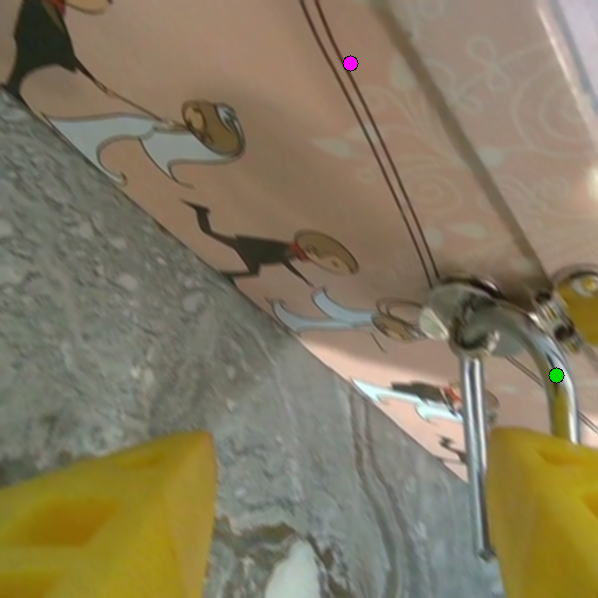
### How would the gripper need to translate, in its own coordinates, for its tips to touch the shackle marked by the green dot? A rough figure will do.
Right 0.03 m, up 0.01 m and forward 0.01 m

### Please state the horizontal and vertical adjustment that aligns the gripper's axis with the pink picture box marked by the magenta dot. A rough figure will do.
Right 0.00 m and up 0.06 m

